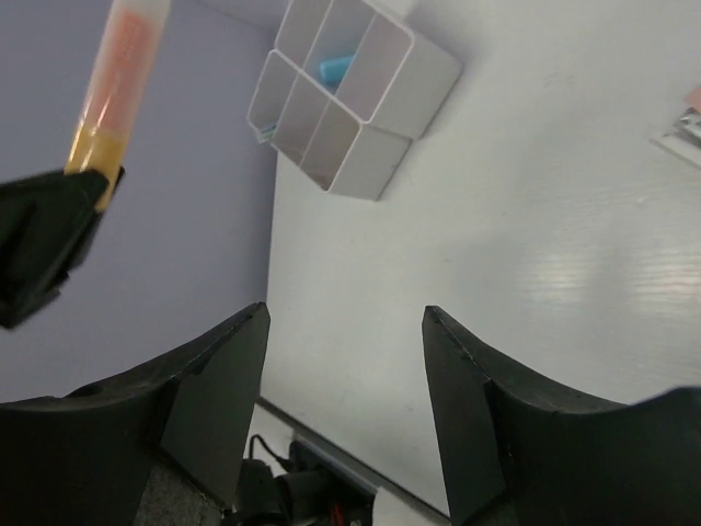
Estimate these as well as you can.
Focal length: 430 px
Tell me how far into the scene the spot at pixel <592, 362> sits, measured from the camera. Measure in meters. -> 0.303
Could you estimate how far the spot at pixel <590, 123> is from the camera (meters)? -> 0.317
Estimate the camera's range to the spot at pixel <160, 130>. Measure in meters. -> 0.722
